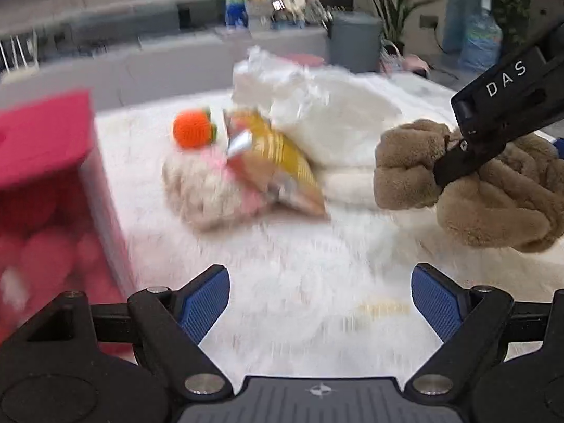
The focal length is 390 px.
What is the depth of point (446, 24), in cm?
238.5
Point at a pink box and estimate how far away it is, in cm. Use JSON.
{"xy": [10, 215], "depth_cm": 13.2}
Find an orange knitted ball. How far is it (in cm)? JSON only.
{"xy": [195, 130], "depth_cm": 38.7}
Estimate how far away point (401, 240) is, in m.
0.282
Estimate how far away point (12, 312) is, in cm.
14.8
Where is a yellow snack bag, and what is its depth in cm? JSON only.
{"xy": [265, 158], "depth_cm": 28.3}
